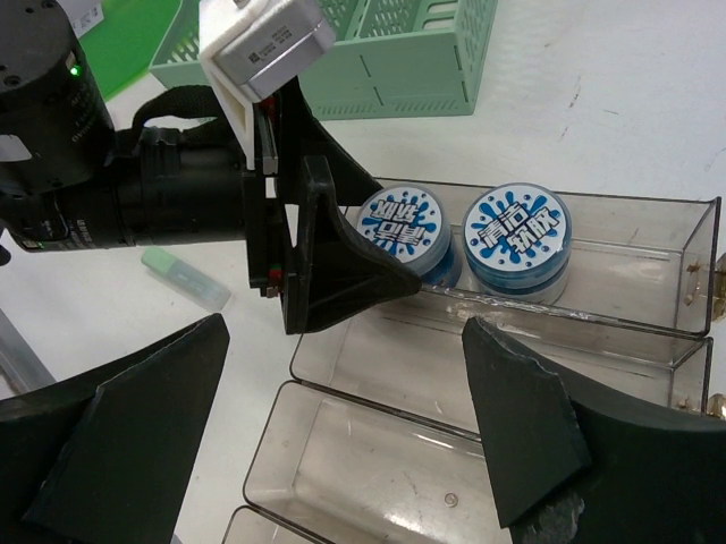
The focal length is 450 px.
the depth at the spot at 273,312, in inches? 15.4 in
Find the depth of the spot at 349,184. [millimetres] 310 mm
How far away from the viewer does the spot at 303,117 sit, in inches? 10.4 in
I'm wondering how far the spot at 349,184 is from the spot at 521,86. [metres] 0.199 m
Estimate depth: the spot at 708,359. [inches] 8.7 in
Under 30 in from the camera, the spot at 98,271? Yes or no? yes
